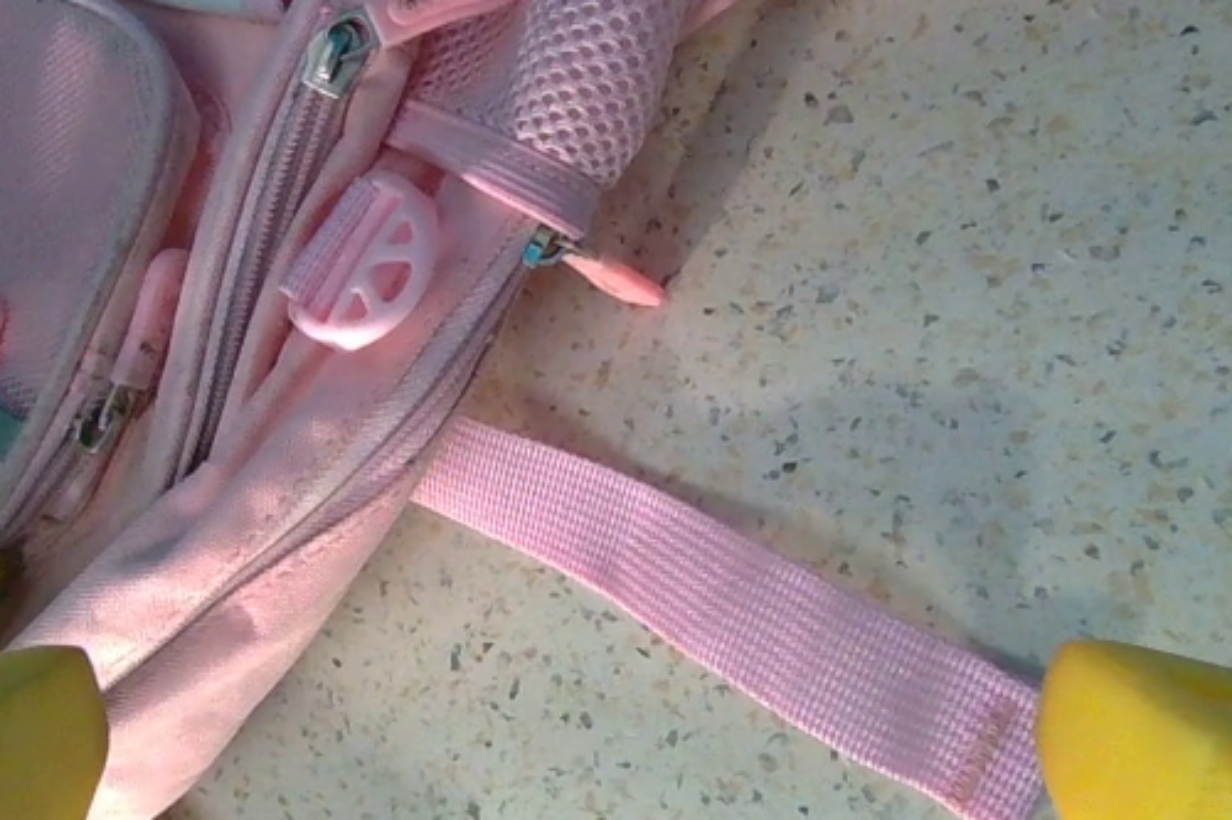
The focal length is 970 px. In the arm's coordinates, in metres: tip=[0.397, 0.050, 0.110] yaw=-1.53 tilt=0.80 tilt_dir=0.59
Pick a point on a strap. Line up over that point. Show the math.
Strap: pixel (725, 611)
Spot straight below the gripper: (818, 617)
Gap right in the image ~ -0.017 m
Gap up in the image ~ 0.001 m
Image right, in the arm's axes = (cos(yaw), sin(yaw)) = (cos(-1.53), sin(-1.53)) = (0.041, -0.999)
Image up, in the arm's axes = (-sin(yaw), cos(yaw)) = (0.999, 0.041)
Move = gap right * image right + gap up * image up = -0.017 * (0.041, -0.999) + 0.001 * (0.999, 0.041) = (0.000, 0.017) m
Target = tip + move = (0.397, 0.050) + (0.000, 0.017) = (0.397, 0.067) m
Distance to move = sqrt(0.000**2 + 0.017**2) = 0.017 m
Lined up before the move (within 0.02 m)? 0.017 < 0.02, so yes
